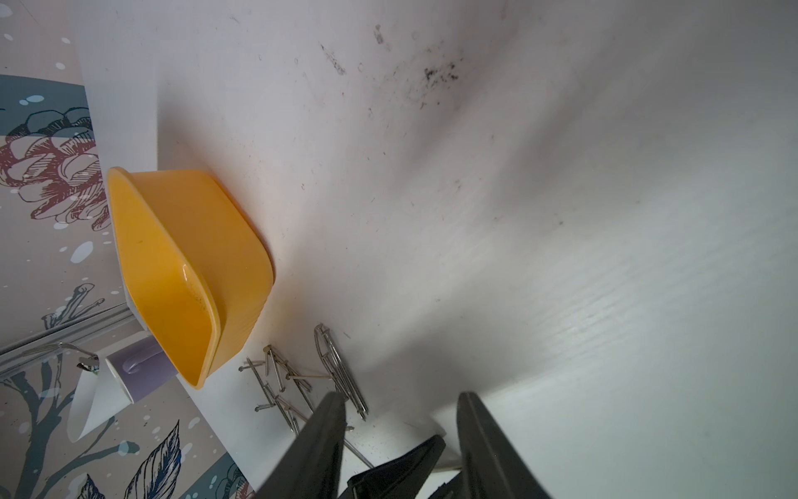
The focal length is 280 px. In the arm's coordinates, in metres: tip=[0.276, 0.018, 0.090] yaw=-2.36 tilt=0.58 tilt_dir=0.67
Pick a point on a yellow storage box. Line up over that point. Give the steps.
Yellow storage box: at (195, 264)
Where the gripper would land: (481, 291)
Gap right in the image ≈ -0.197 m
Gap up in the image ≈ -0.012 m (as if seen from straight overhead; perspective puts the point's pixel above the landing spot)
Image right, in the arm's axes = (cos(yaw), sin(yaw)) = (cos(-2.36), sin(-2.36)) = (-0.710, -0.704)
Image up, in the arm's axes = (-sin(yaw), cos(yaw)) = (0.704, -0.710)
Move = gap right × image right + gap up × image up = -0.197 × (-0.710, -0.704) + (-0.012) × (0.704, -0.710) = (0.131, 0.147) m
Goal = tip + move = (0.276, 0.018) + (0.131, 0.147) = (0.407, 0.165) m
Distance to move = √(0.131² + 0.147²) = 0.197 m
Already lined up (within 0.02 m)? 0.197 ≥ 0.02, so no
